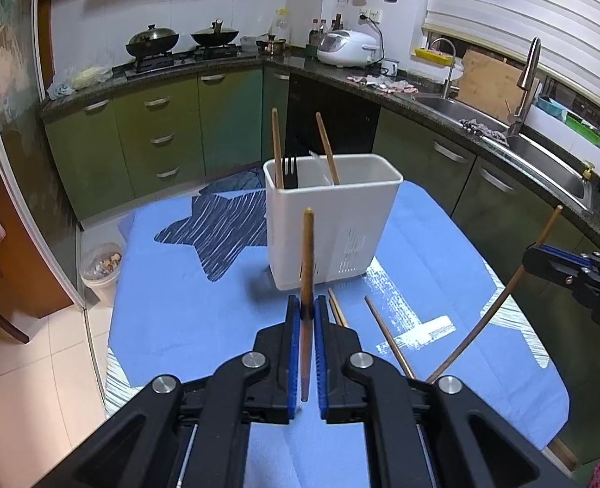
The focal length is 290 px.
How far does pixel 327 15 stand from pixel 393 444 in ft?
6.86

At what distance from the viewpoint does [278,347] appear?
87mm

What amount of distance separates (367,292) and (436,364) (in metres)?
0.14

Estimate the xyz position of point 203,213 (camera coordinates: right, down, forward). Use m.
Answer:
(-0.166, -0.051, 0.470)

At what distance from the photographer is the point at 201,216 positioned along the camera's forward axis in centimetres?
46.5

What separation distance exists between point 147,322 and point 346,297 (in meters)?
0.26

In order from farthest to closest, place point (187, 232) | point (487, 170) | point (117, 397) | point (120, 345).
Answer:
point (487, 170), point (187, 232), point (120, 345), point (117, 397)

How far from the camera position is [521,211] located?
2.053ft

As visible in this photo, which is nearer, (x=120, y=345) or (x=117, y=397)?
(x=117, y=397)

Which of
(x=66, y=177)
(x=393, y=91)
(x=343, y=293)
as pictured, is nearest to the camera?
(x=343, y=293)

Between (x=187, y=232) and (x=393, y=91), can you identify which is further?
(x=393, y=91)

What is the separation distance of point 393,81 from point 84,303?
172.7 cm

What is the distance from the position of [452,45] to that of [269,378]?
5.171ft

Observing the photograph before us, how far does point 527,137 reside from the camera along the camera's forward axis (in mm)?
861

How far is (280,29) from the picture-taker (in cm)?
169.1

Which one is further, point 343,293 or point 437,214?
point 437,214

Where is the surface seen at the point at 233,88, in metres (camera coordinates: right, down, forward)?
(-0.381, -0.874, 1.413)

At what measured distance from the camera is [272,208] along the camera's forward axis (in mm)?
283

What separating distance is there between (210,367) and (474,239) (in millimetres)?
858

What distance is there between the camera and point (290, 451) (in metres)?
0.22

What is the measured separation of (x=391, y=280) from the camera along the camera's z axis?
1.281 feet

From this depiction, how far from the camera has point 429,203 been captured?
0.55 m

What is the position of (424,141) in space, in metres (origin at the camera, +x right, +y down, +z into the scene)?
(0.409, -0.335, 0.828)
